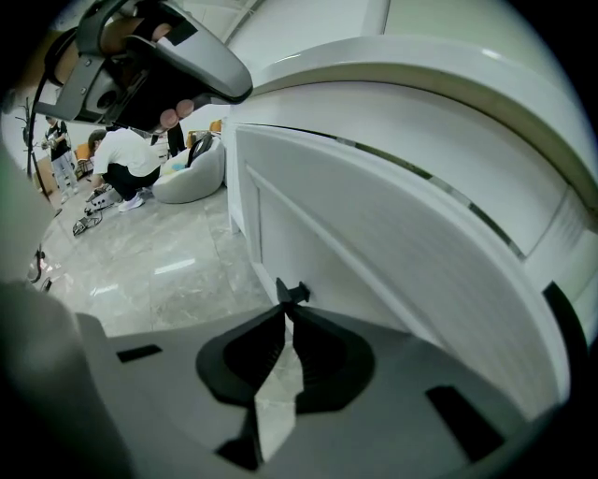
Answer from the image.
The scene depth at the surface at <220, 178> is 1.310 metres.
The surface at <220, 178> and the surface at <242, 253> are 0.978 metres apart.
Of the pair the surface at <393, 158> and the surface at <313, 121>, the one farther out is the surface at <313, 121>.
The surface at <235, 284> has a depth from the camera of 0.679 metres.
The depth of the surface at <222, 277> is 0.697 metres.
